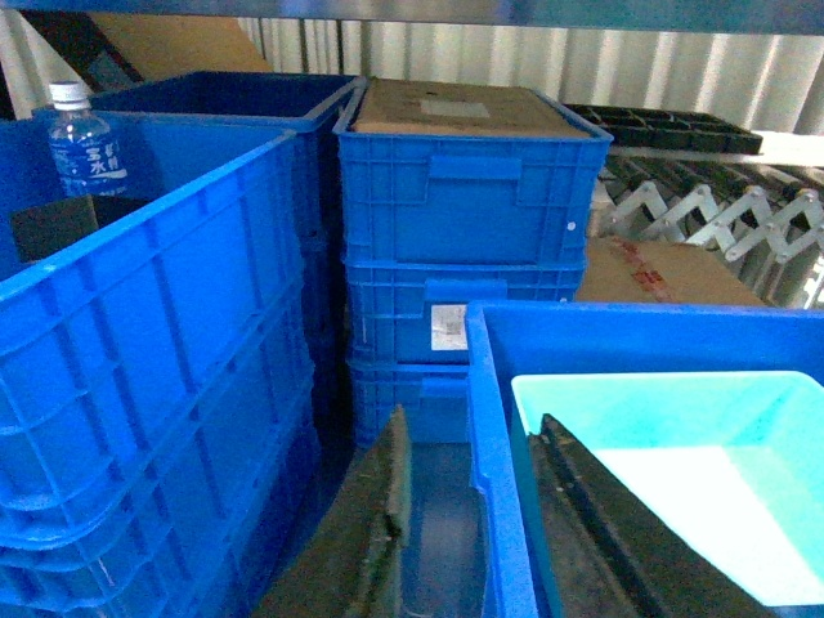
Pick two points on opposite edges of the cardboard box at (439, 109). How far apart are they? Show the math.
Real span ≈ 27.3 cm
Endpoints: (363, 105), (561, 116)
Apparent span = √((561 − 363)² + (116 − 105)²) = 198 px
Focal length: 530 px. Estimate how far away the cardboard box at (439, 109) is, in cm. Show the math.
Depth = focal length × real span ÷ apparent span = 530 × 27.3 ÷ 198 = 73.1 cm
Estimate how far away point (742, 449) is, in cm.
58.4
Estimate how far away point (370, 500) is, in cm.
7.6
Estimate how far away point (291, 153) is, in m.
0.569
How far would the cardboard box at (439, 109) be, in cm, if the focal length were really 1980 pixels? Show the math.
Depth = focal length × real span ÷ apparent span = 1980 × 27.3 ÷ 198 = 273.0 cm
